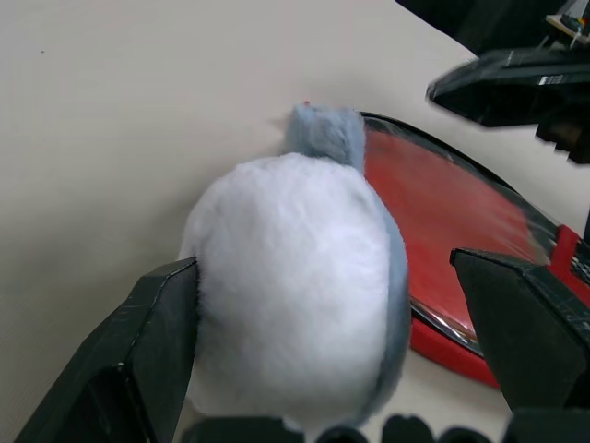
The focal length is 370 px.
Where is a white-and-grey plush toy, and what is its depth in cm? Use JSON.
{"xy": [300, 294], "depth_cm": 7.8}
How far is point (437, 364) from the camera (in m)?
0.15
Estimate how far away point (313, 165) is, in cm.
9.4
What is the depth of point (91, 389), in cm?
5.6
